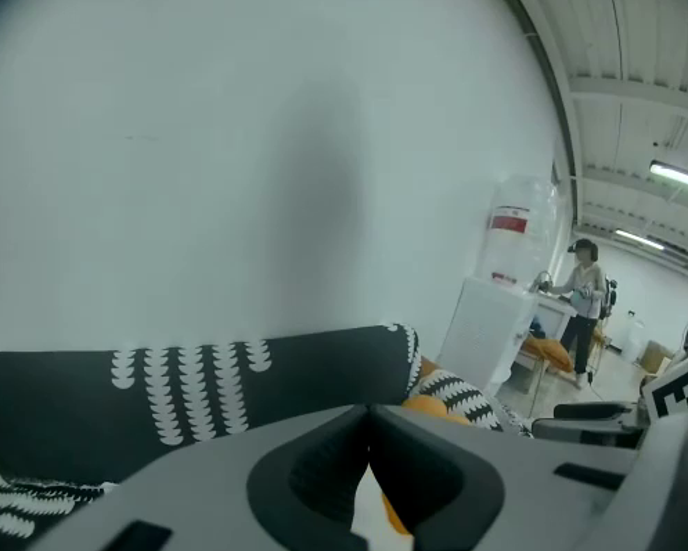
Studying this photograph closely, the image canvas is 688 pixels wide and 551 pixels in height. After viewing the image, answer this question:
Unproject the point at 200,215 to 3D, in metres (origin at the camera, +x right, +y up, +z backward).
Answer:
(-0.254, 0.111, -0.337)

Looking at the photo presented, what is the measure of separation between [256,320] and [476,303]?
0.85 metres

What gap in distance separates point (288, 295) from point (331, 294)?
109mm

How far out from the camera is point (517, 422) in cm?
36.8

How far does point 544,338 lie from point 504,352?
0.81 m

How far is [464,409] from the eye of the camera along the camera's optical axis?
0.47 meters

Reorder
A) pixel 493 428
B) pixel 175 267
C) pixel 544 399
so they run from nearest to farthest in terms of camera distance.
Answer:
1. pixel 175 267
2. pixel 493 428
3. pixel 544 399

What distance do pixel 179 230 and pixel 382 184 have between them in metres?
0.45

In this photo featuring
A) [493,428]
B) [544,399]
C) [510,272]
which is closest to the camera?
[493,428]

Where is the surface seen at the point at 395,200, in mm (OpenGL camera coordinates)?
(135, 207, -548)

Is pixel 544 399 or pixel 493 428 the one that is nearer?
pixel 493 428

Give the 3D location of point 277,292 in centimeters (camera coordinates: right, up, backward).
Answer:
(-14.4, -3.6, -44.7)

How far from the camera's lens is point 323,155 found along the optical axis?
1.385ft

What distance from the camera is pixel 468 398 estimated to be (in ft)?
1.58

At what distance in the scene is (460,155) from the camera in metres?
0.64

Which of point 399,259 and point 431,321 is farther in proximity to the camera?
point 431,321

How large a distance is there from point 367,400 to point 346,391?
0.09m

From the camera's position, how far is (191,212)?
32.8cm

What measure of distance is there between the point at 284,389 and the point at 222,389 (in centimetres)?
13.0

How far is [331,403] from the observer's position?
46.7cm

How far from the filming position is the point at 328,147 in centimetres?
42.3

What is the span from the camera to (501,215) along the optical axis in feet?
2.48

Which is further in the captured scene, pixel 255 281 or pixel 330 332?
pixel 330 332
